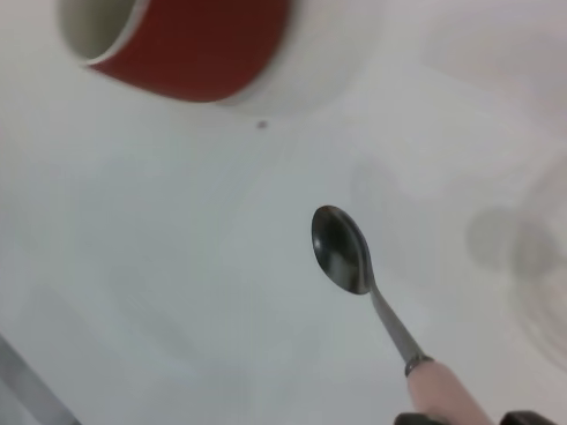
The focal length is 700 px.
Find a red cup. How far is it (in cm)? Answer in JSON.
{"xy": [183, 44], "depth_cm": 31.7}
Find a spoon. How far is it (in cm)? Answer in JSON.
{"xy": [350, 258], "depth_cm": 21.1}
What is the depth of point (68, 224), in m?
0.513
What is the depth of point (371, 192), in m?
0.321
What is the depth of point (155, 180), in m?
0.437
